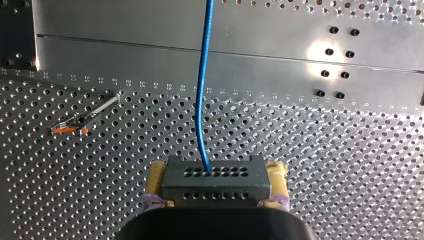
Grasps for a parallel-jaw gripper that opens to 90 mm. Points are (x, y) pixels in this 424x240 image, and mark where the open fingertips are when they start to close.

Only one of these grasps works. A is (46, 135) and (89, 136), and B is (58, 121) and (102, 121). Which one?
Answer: B

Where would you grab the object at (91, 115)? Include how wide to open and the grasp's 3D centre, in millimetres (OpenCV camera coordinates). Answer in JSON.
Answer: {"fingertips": [[54, 119], [106, 124]], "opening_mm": 55, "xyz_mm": [-145, -7, 330]}

